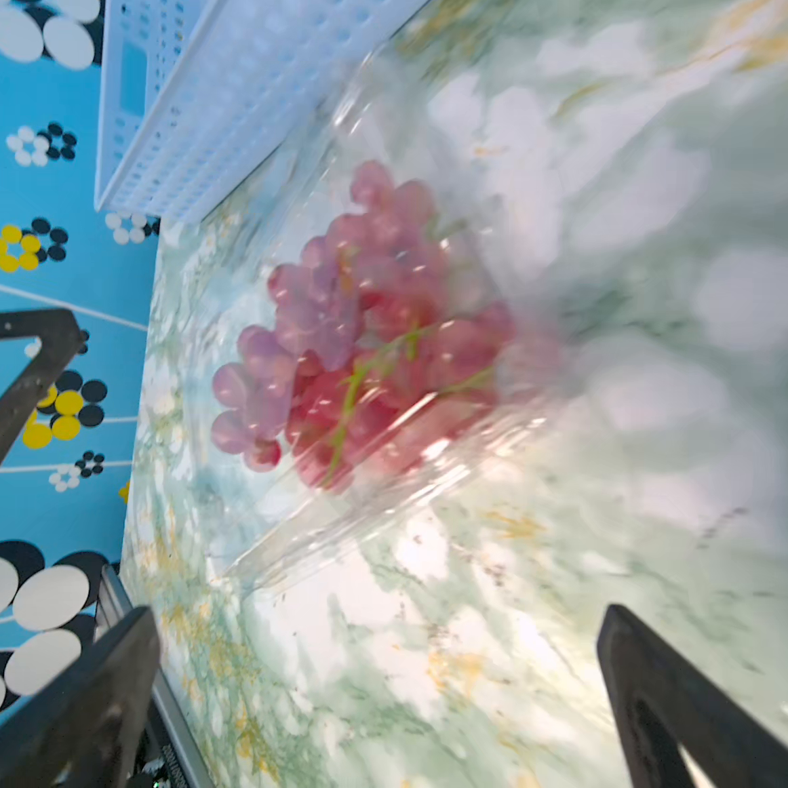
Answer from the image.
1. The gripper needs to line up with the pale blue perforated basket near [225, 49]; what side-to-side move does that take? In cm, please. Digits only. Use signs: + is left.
7.5
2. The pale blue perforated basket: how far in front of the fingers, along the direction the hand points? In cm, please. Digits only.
21.5
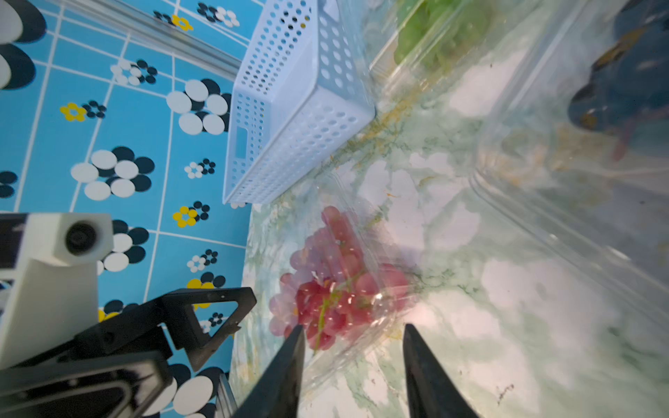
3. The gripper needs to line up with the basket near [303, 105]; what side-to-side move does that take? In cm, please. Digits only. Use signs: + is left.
4.2
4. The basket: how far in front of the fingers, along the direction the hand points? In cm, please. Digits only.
16.5
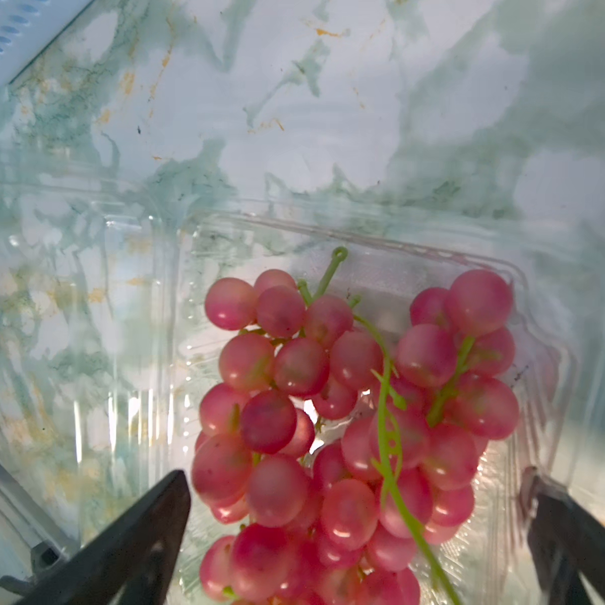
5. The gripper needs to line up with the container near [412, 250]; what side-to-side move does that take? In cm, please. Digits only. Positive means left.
-2.6
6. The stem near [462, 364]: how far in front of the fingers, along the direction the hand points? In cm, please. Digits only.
2.0
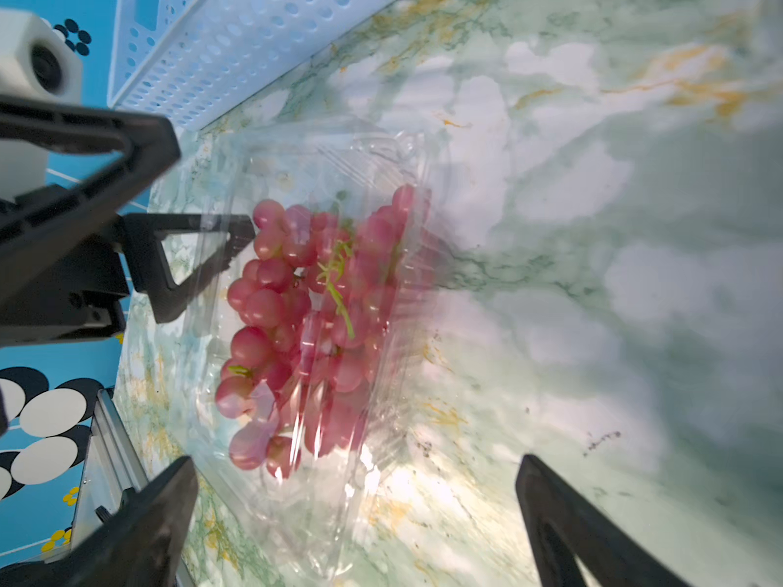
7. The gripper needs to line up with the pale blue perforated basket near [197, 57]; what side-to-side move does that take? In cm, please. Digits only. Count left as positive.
11.8
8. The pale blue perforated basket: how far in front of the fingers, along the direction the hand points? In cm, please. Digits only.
23.3
